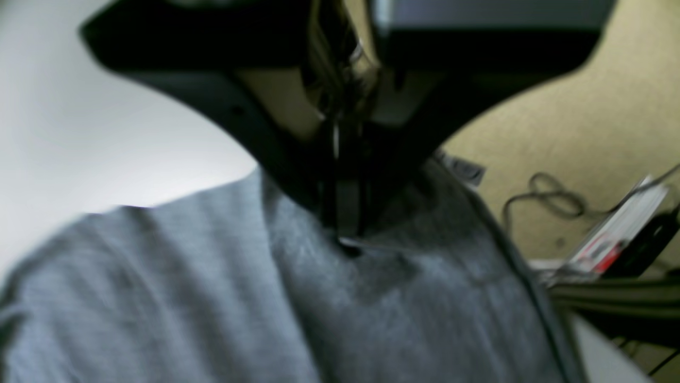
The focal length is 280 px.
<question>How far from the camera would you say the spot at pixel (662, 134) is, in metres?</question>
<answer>0.746 m</answer>
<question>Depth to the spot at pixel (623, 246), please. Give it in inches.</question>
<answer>25.3 in</answer>
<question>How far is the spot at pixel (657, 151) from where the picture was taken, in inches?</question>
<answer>29.1 in</answer>
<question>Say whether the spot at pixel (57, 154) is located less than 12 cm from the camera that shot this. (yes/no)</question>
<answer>no</answer>
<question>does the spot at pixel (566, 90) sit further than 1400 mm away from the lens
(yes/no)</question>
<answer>no</answer>
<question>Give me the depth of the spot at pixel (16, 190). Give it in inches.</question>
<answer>9.4 in</answer>
